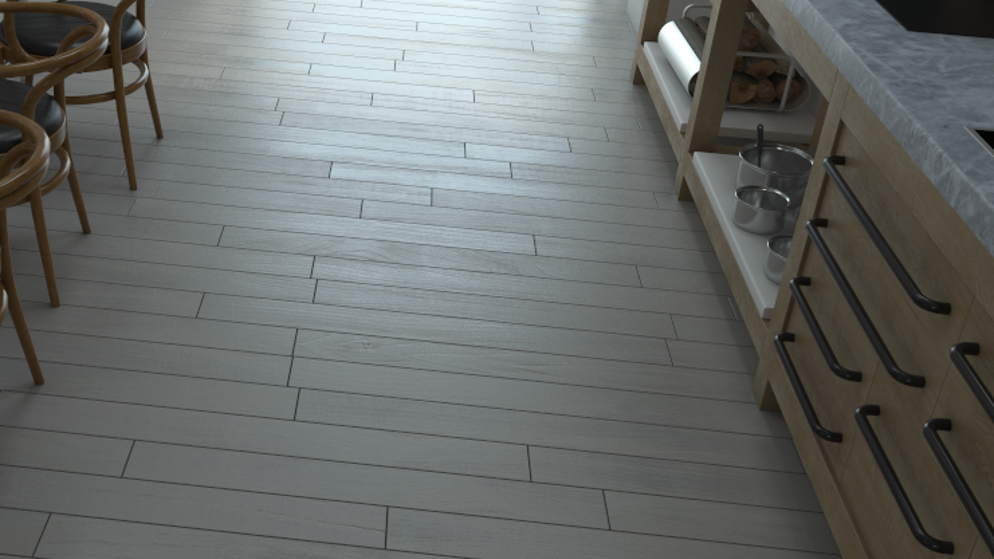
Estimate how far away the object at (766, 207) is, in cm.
345.2
